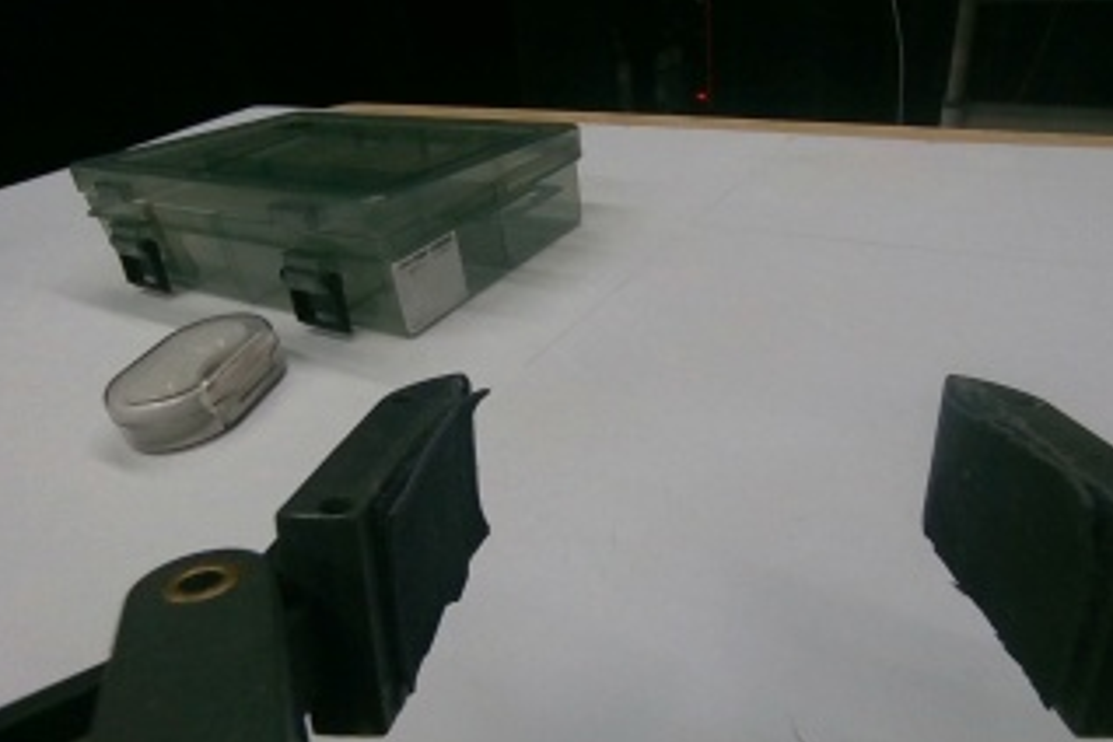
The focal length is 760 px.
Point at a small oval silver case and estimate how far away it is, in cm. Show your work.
Pixel: (187, 390)
Edge pixels: (126, 437), (271, 327)
Size in the image = sqrt((271 - 126)**2 + (437 - 327)**2) = 182 px
True size ~ 5.8 cm
Distance from the camera = focal length * true size / size in the image = 760 * 5.8 / 182 = 24.2 cm
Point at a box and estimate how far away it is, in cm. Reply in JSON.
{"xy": [341, 218], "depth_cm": 26.8}
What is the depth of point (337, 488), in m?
0.073
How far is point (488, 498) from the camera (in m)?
0.210
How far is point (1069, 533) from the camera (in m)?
0.074
